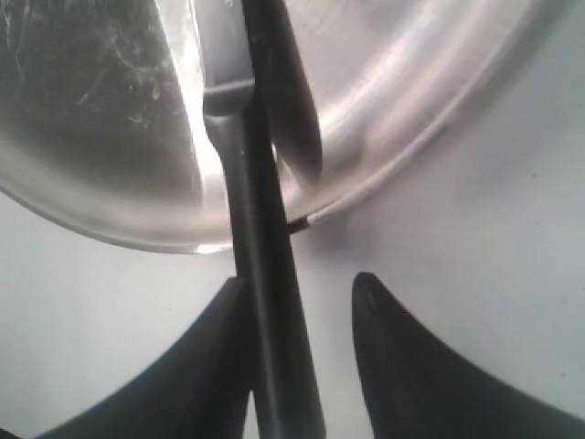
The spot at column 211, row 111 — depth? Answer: Looks like 11.3 cm.
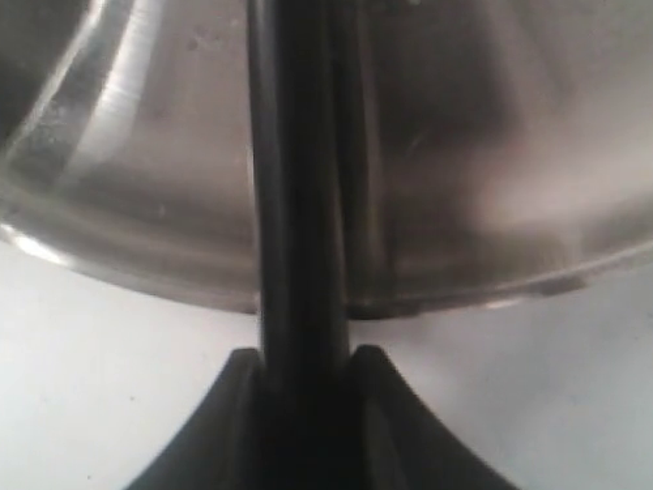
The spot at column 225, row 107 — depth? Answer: Looks like 11.9 cm.
